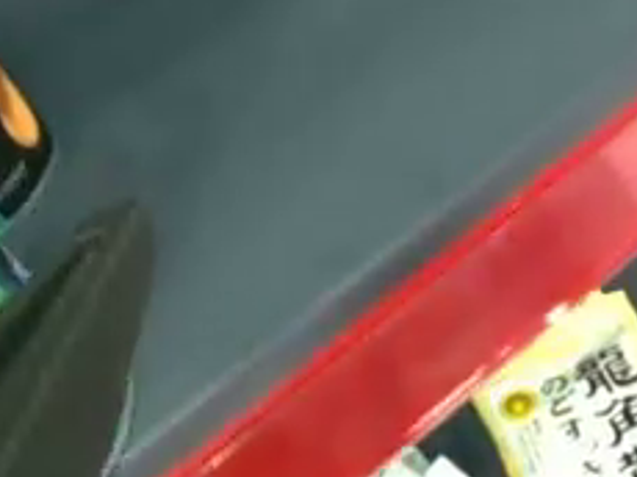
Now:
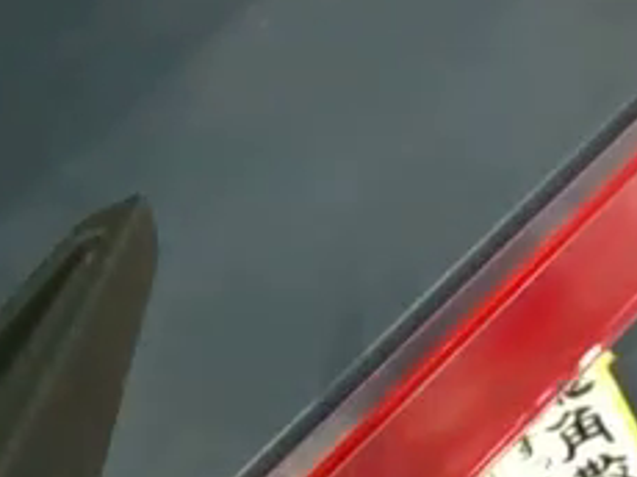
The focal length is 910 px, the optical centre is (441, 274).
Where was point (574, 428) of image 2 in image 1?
[622, 415]
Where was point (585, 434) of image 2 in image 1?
[633, 421]
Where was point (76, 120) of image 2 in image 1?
[189, 25]
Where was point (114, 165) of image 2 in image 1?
[222, 59]
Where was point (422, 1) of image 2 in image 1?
out of view
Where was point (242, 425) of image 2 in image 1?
[324, 260]
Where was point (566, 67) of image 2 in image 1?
out of view
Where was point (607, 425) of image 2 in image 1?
out of view
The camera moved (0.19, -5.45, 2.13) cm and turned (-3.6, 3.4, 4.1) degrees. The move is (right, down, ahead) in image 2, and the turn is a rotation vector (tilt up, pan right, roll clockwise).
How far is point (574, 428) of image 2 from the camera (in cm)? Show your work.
Match in image 1: (622, 415)
Lens distortion: small
Without the rotation = (622, 415) rotated by (3.6, -3.4, -4.1) degrees = (573, 345)
Disparity in y = 345 - 428 = -83 px
Pixels from centre = 345 - 274 = 71 px
Depth = (focal length * move down - pixels from centre * move ahead) / disparity = (910 * (-5.45) - 71 * 2.13) / (-83) = (-4959.5 - 151.23) / (-83) = -5110.73 / (-83) = 61.6 cm
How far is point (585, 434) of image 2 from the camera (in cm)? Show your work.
Match in image 1: (633, 421)
Lens distortion: small
Without the rotation = (633, 421) rotated by (3.6, -3.4, -4.1) degrees = (584, 350)
Disparity in y = 350 - 434 = -84 px
Pixels from centre = 350 - 274 = 76 px
Depth = (focal length * move down - pixels from centre * move ahead) / disparity = (910 * (-5.45) - 76 * 2.13) / (-84) = (-4959.5 - 161.88) / (-84) = -5121.38 / (-84) = 61.0 cm
